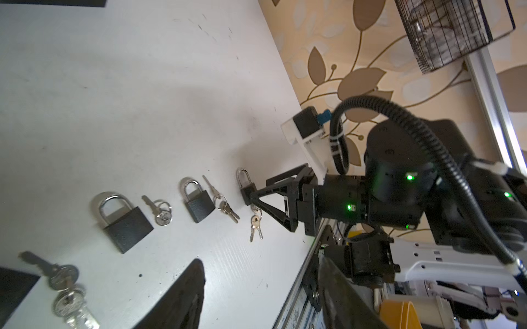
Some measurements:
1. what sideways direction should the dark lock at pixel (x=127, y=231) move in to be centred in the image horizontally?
right
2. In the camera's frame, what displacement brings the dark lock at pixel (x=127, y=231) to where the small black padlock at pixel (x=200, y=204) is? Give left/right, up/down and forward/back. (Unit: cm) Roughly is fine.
5 to the right; 1 up; 6 forward
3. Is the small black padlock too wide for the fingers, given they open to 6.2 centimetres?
nope
